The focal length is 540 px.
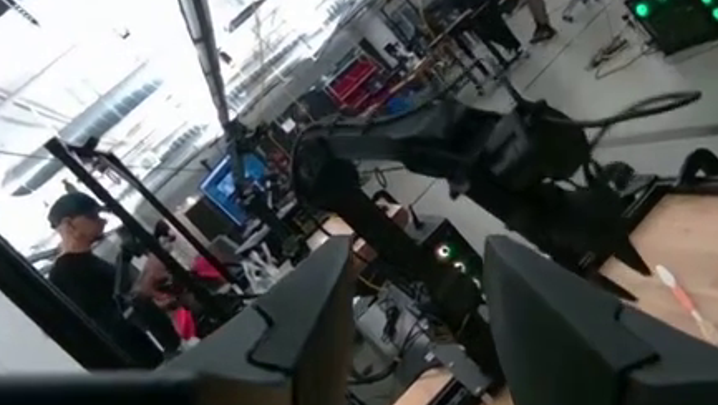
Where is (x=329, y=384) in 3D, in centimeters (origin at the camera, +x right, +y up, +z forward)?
(-0.4, -2.6, 7.9)

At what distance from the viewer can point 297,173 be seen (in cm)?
71.3

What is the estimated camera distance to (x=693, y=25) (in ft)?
10.352

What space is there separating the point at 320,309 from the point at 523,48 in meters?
5.310

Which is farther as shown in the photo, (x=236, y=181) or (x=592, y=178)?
(x=236, y=181)

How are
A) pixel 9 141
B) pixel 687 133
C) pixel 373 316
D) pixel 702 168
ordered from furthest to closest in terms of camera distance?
pixel 9 141 > pixel 373 316 > pixel 687 133 > pixel 702 168

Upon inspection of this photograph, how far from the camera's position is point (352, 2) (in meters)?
5.122

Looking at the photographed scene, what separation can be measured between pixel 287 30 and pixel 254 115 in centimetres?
88.0

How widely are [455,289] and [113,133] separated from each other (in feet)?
15.828

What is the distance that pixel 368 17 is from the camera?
5140mm

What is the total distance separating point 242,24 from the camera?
512.8cm

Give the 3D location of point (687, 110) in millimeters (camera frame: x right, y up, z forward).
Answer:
(1749, 490, 2779)

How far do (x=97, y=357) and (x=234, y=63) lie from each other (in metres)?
4.808

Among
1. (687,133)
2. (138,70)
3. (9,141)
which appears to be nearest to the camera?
(687,133)

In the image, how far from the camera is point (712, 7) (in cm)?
301.6

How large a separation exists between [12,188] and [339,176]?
497.2cm

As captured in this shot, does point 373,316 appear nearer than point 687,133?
No

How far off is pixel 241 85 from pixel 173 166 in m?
0.999

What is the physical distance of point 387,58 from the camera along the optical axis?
518.1cm

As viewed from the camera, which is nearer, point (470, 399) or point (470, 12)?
point (470, 399)

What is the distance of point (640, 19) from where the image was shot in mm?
3430

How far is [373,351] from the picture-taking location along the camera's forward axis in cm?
279.3

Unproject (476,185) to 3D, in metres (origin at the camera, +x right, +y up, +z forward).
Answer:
(0.114, 0.018, 0.521)
